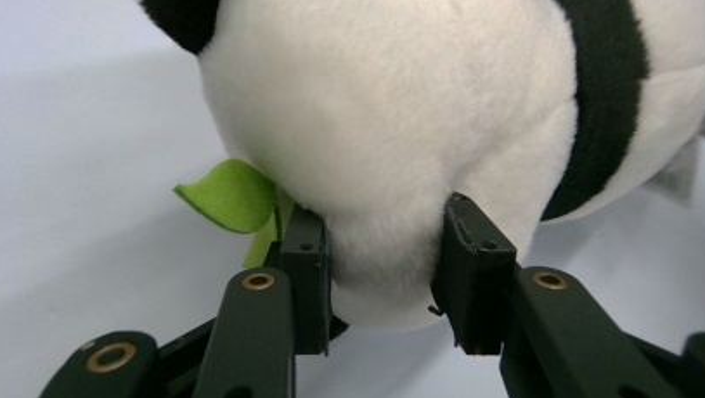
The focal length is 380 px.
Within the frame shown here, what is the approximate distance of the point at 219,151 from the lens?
179 millimetres

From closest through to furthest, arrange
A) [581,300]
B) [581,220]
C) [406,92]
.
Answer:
[581,300], [406,92], [581,220]

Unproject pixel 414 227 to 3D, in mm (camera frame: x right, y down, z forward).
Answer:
(14, 6, 86)

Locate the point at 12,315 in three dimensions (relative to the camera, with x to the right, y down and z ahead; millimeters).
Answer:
(-110, 38, 119)

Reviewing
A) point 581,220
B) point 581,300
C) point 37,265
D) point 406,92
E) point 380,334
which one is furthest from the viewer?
point 581,220

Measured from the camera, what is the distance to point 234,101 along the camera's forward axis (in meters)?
0.080

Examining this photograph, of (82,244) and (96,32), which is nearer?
(82,244)

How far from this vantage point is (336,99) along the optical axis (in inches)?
2.79

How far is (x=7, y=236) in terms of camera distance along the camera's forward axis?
0.130 metres

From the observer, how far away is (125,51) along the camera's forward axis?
189 millimetres

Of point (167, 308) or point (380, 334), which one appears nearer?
point (167, 308)

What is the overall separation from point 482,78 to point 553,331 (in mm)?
68

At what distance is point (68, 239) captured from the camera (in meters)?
0.136

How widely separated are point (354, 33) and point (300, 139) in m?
0.026

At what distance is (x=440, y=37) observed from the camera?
9.2 centimetres

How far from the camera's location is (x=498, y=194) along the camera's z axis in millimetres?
99

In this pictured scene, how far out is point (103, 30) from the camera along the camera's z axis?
191 millimetres

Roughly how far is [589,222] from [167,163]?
26.0 centimetres

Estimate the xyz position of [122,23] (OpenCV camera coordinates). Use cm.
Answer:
(-12.2, -9.3, 19.7)

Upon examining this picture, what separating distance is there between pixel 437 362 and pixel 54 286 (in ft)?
0.493

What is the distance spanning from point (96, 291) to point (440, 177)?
0.126 m

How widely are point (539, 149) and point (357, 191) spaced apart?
0.193ft

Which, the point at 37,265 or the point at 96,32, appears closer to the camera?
the point at 37,265
